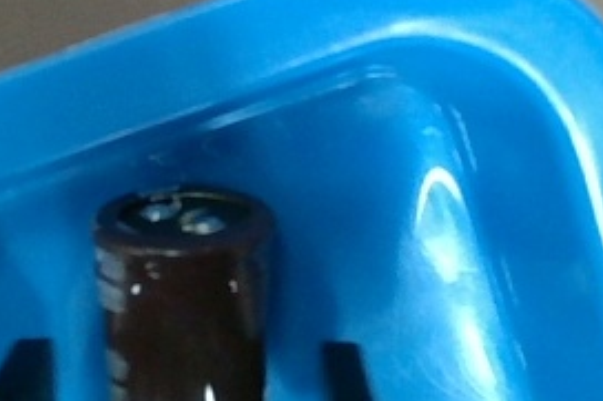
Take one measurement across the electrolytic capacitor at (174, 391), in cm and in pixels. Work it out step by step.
Actual span: about 2.4 cm
Opposite edges: (109, 391), (264, 391)
Apparent span = 264 - 109 = 155 px
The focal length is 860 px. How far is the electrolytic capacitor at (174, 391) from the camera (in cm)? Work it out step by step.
Distance from the camera = focal length * actual span / apparent span = 860 * 2.4 / 155 = 13.3 cm
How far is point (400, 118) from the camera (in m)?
0.148
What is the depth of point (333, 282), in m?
0.155
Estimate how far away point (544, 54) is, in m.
0.115
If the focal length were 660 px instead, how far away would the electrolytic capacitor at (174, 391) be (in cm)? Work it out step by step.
Distance from the camera = focal length * actual span / apparent span = 660 * 2.4 / 155 = 10.2 cm
